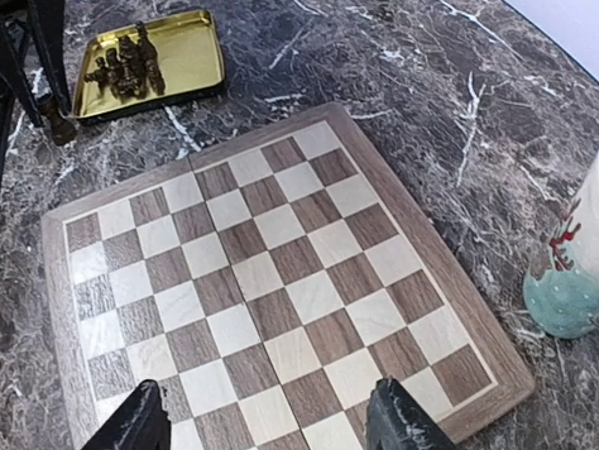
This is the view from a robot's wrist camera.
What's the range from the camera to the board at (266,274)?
29.3 cm

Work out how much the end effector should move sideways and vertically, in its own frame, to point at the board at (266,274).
left: 0.1 cm, down: 9.6 cm

